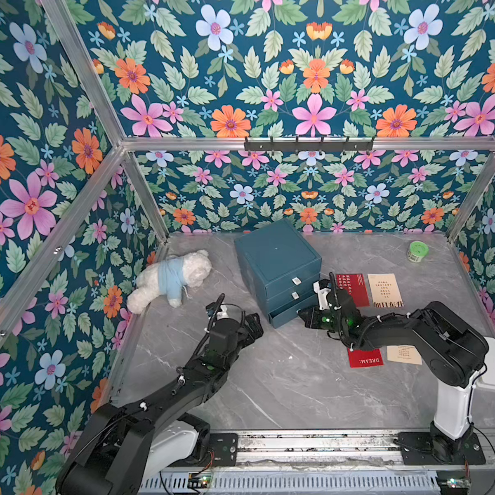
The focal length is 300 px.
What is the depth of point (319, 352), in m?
0.918
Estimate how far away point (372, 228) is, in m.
1.238
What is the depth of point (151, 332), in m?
0.956
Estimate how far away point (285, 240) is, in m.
0.903
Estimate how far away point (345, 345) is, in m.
0.764
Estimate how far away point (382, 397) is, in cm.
83.8
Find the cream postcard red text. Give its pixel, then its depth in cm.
(385, 289), 106.0 cm
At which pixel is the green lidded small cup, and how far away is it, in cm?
(418, 249), 111.4 cm
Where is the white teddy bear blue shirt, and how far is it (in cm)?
(170, 276), 99.3 cm
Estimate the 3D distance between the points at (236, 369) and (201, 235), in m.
0.600
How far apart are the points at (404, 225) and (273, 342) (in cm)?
71.9
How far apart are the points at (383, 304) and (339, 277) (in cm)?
17.6
